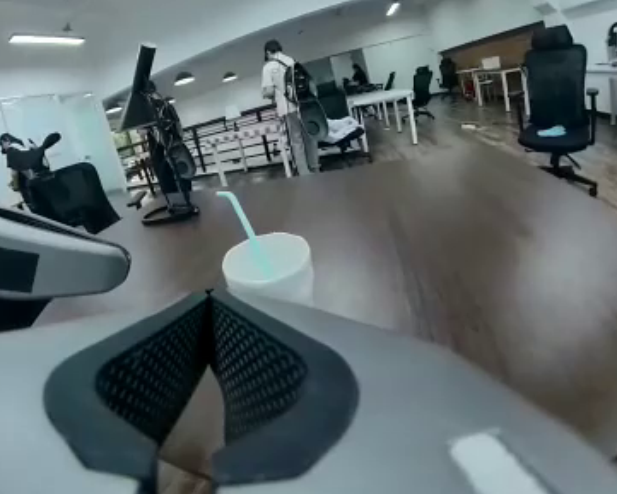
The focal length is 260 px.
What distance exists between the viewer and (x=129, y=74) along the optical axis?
10.339 ft

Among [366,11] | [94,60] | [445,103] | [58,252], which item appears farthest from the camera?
[445,103]

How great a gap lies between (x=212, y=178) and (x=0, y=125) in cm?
362.1

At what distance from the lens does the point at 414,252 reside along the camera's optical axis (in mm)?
399

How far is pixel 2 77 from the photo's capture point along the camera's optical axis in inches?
58.70

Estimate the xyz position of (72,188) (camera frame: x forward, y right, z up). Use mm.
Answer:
(950, -1195, 229)

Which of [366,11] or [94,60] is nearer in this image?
[94,60]

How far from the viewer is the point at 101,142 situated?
3.694 metres

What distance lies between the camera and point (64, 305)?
348 mm

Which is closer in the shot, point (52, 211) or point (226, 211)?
point (226, 211)

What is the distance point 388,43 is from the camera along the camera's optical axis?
4522 millimetres

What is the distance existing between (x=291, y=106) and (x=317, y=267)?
8.207 ft

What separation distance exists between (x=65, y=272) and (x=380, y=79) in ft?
20.451

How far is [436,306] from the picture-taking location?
307mm

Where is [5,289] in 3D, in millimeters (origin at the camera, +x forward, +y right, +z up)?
(70, -130, -33)

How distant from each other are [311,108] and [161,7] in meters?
3.263

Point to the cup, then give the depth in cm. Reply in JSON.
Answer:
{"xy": [270, 269], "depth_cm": 27.7}

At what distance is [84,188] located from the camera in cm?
98.4
